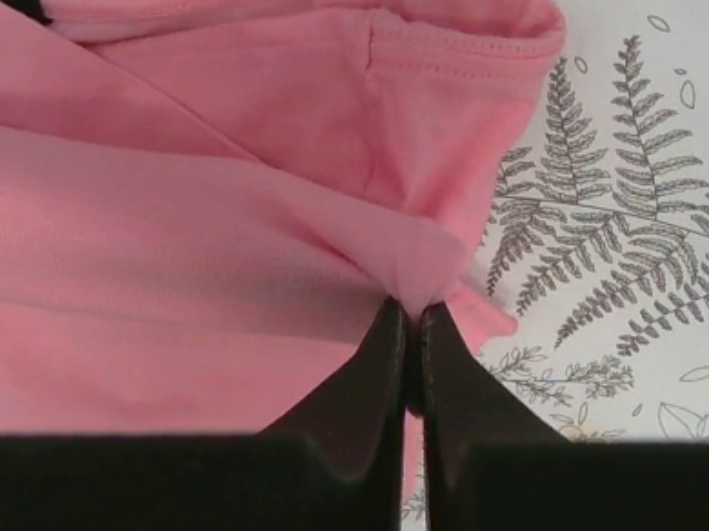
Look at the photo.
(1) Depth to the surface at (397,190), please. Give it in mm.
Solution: Approximately 188 mm.
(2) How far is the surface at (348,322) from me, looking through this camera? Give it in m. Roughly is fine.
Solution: I'd estimate 0.16 m.
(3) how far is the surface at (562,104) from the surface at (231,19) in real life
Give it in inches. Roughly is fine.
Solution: Roughly 4 in.
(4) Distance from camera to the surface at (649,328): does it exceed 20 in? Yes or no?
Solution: no
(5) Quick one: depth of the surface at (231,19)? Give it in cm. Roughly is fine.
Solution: The depth is 19 cm.
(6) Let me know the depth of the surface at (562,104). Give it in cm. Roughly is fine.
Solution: It's 19 cm away.
